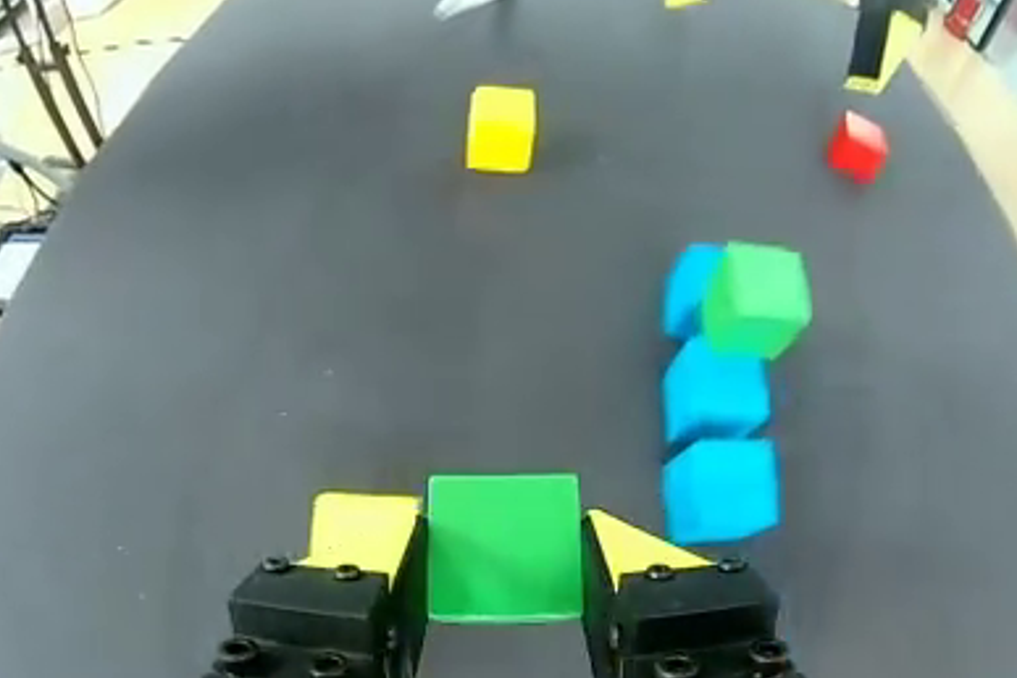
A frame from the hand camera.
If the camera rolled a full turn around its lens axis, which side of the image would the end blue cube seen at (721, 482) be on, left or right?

Right.

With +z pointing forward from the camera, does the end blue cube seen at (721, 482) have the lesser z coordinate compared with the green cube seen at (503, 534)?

No.

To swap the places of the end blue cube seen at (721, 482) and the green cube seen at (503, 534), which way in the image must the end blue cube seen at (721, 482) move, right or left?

Left.

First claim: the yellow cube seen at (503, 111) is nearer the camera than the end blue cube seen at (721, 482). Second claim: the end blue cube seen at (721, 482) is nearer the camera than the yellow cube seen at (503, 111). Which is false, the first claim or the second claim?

The first claim.

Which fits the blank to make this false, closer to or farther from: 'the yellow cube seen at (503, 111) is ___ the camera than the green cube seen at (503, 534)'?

Closer to.

